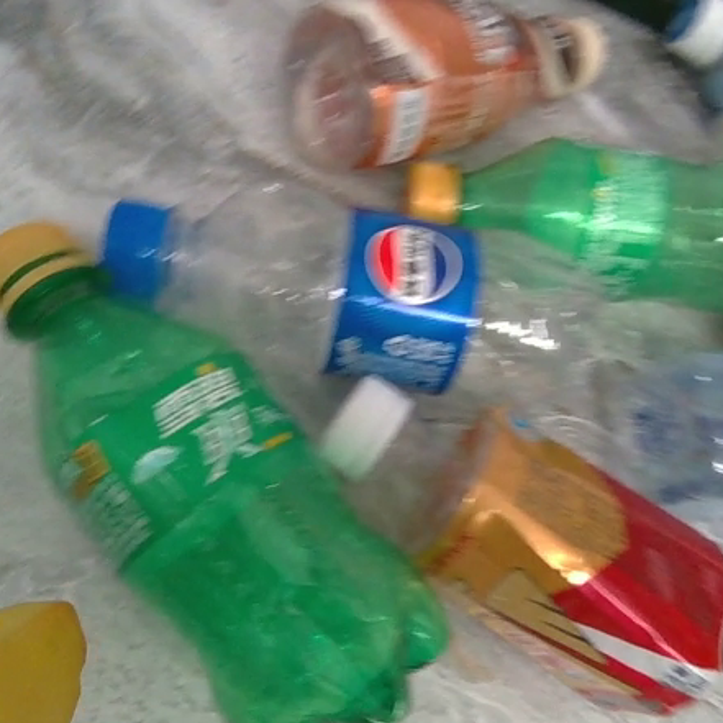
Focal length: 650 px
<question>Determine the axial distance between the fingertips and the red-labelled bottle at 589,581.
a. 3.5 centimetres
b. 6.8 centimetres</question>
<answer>b.</answer>
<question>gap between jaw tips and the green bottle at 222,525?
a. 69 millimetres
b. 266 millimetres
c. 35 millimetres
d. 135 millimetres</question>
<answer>a.</answer>
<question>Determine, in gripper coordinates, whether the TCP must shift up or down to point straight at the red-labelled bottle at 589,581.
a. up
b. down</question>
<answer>b.</answer>
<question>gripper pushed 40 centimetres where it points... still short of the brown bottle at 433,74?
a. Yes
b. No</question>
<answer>b.</answer>
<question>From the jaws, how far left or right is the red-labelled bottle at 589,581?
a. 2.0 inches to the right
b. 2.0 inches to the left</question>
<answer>a.</answer>
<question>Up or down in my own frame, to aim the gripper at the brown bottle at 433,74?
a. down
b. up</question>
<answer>b.</answer>
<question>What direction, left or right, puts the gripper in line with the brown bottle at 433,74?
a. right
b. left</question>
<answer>a.</answer>
